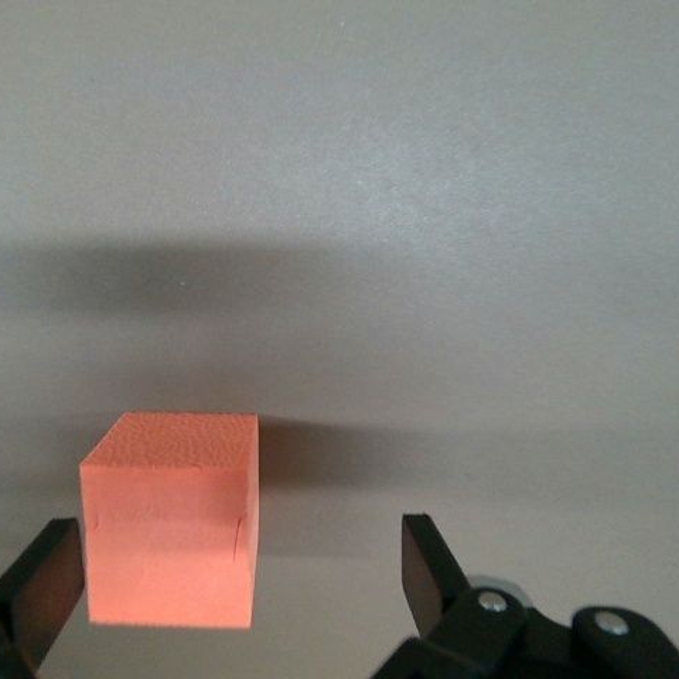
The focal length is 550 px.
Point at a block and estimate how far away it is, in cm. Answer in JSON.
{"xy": [169, 480], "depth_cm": 16.4}
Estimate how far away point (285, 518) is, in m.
0.23
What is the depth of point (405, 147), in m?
0.21
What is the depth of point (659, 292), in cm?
21.3
